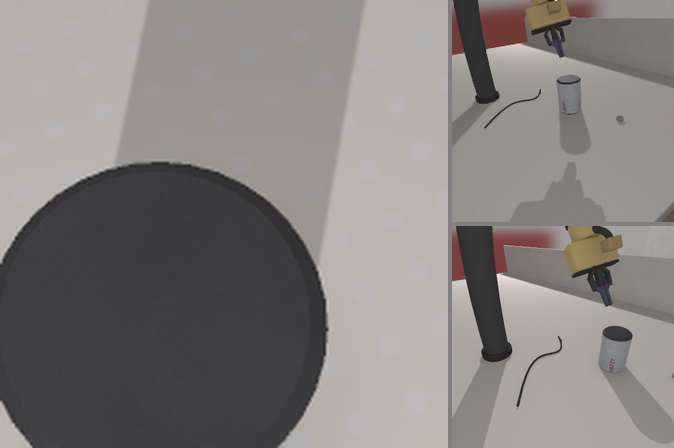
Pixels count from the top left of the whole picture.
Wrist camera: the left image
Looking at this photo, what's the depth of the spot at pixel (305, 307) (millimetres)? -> About 183 mm from the camera.
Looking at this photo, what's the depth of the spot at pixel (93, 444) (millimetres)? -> About 174 mm from the camera.
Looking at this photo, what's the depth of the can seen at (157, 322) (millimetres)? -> About 182 mm from the camera.
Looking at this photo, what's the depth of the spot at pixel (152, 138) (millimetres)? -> About 317 mm from the camera.
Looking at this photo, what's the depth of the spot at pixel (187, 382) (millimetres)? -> About 178 mm from the camera.
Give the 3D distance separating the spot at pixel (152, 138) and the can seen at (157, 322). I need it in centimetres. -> 14.5 cm
